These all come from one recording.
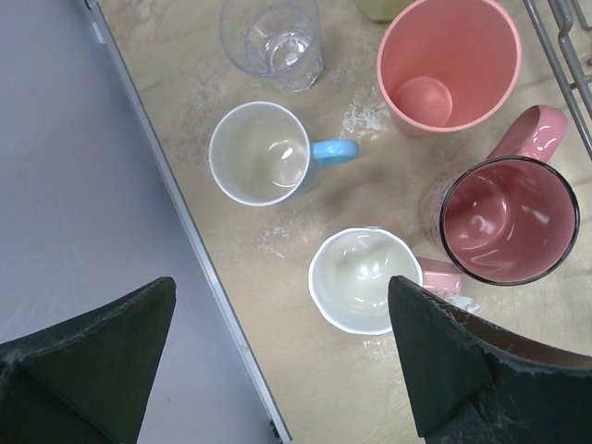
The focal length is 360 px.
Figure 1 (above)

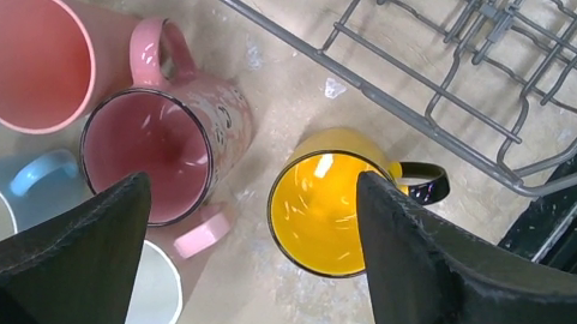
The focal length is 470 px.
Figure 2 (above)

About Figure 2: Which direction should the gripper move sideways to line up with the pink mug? left
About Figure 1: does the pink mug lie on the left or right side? right
